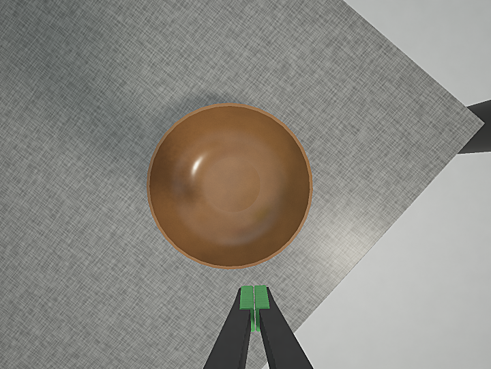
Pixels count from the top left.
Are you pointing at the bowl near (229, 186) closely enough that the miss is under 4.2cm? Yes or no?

No

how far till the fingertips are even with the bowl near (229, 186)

Roughly 11.7cm

